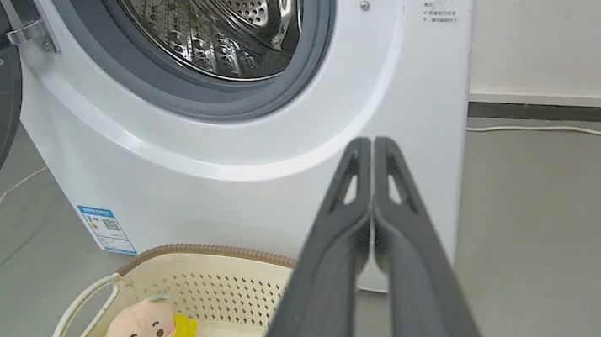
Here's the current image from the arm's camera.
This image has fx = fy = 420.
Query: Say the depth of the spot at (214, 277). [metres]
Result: 0.615 m
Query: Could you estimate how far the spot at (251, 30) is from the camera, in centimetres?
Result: 85.3 cm
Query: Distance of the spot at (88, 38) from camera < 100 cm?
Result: yes
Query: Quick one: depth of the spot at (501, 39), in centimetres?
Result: 82.2 cm
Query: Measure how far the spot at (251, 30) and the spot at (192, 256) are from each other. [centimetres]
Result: 47.7 cm
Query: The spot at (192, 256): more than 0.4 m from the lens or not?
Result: yes
